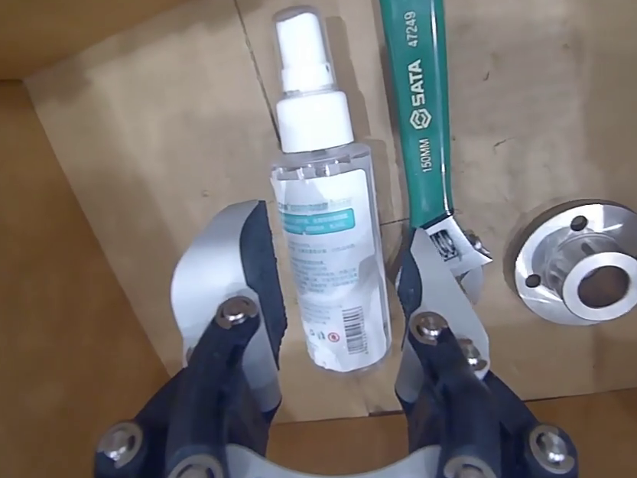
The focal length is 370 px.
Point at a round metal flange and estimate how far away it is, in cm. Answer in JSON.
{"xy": [585, 265], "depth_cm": 13.2}
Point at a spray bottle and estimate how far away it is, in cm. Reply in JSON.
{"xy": [320, 175], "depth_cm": 12.2}
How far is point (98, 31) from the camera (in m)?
0.138
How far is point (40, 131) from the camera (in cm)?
17.3
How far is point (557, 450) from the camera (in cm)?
6.9
